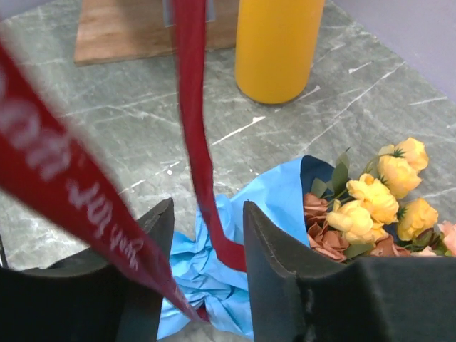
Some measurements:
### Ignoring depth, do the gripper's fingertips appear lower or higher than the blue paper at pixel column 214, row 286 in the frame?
The gripper's fingertips are higher in the frame.

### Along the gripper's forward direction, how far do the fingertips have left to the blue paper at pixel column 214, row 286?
4.0 cm or so.

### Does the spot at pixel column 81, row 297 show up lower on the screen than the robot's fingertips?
Yes.

